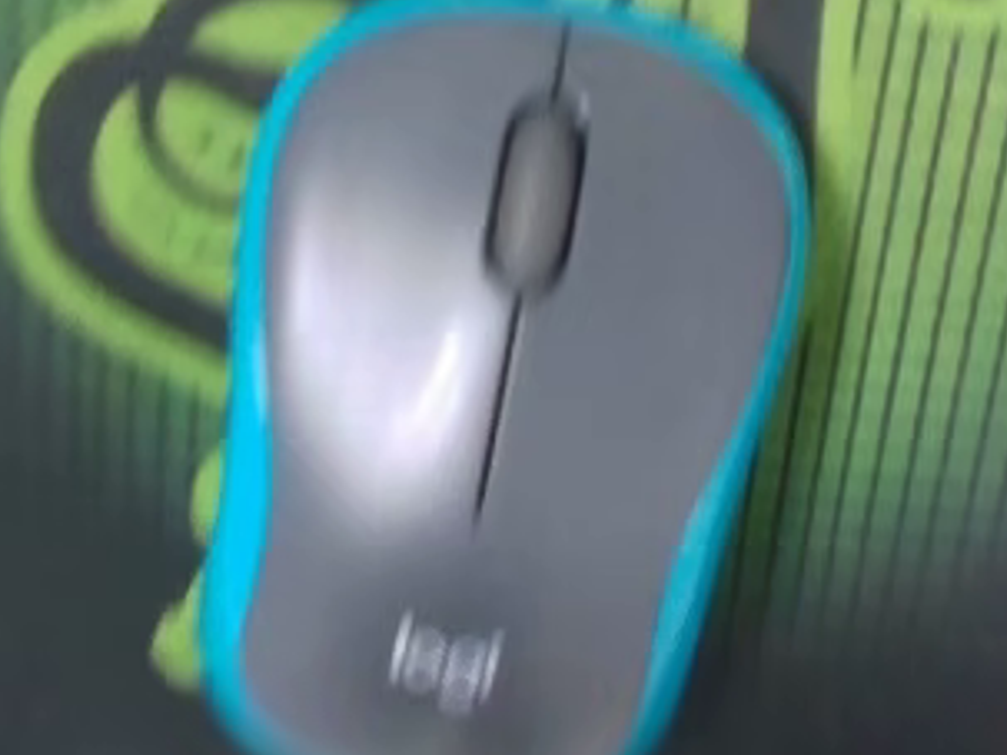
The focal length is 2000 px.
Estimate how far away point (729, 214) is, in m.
0.200
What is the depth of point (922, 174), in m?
0.220
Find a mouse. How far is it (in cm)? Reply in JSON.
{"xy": [523, 251], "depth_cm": 19.7}
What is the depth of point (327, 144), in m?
0.202
